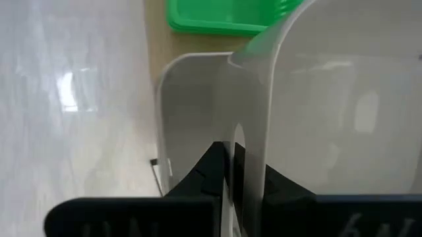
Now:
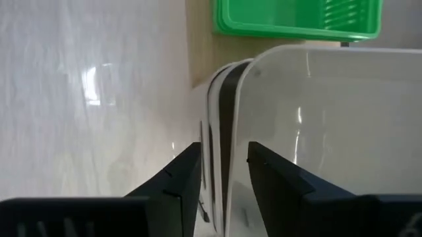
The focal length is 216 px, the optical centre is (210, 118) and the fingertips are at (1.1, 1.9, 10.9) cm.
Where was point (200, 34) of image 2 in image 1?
[161, 33]
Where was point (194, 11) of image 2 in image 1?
[154, 11]
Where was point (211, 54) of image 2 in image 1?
[171, 53]
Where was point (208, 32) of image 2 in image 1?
[167, 31]
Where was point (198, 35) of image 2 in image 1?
[158, 35]
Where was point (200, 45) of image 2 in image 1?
[160, 44]
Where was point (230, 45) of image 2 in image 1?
[189, 43]
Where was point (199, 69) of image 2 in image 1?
[160, 69]
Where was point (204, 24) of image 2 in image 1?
[163, 23]
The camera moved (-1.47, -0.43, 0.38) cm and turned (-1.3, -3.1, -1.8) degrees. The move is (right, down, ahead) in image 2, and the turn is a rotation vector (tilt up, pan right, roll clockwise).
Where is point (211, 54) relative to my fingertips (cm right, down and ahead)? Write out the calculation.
Match in image 1: (171, 53)
Lens distortion: too large to triangulate
Estimated depth ≈ 23.2 cm
Right of the camera = (x - centre x) × depth / focal length = (211 - 210) × 23.2 / 216 = 0.1 cm
Down from the camera = (y - centre y) × depth / focal length = (54 - 118) × 23.2 / 216 = -6.9 cm
Offset = (right, down, depth) - fingertips = (0.1, -6.9, 23.2) - (1.1, 1.9, 10.9) = (-1.0, -8.8, 12.3) cm
If I closed now, would that point be between the fingertips? no
